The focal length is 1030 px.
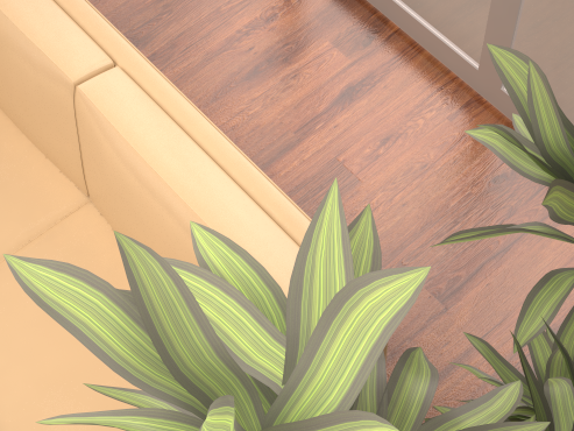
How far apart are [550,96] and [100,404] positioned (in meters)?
1.40

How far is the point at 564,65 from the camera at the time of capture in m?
2.98

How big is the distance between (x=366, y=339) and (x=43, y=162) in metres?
2.20

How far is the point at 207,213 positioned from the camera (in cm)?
229

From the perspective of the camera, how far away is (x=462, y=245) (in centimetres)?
316

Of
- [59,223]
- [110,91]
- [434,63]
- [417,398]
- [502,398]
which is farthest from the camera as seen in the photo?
[434,63]

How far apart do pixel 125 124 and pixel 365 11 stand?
4.82 ft

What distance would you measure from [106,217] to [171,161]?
0.46 metres

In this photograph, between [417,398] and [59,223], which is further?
[59,223]

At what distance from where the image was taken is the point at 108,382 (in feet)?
8.31

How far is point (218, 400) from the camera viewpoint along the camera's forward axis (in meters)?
0.79

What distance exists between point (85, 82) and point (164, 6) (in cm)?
128

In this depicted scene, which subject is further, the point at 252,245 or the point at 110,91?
the point at 110,91

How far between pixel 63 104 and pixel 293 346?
5.55 feet

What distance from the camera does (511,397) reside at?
1235 mm

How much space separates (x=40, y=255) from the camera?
108 inches

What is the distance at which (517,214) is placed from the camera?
126 inches

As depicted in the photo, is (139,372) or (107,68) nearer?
(139,372)

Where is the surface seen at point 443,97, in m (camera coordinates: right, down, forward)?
(0.51, -0.39, 3.44)

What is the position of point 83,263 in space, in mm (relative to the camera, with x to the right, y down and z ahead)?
(-543, 129, 2724)

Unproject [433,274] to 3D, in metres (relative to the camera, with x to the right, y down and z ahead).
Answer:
(0.44, 0.18, 3.12)

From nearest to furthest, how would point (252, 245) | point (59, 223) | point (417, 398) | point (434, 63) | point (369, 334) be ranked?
point (369, 334) < point (417, 398) < point (252, 245) < point (59, 223) < point (434, 63)

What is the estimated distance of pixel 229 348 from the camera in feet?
3.57
